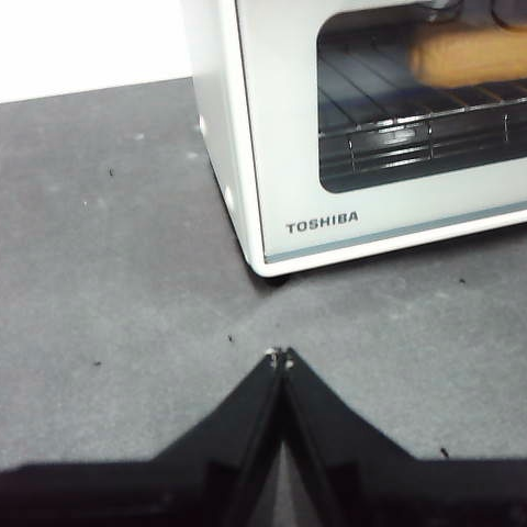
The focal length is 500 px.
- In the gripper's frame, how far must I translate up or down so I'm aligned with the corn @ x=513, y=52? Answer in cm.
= up by 8.2
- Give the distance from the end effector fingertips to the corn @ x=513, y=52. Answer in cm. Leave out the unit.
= 21.2
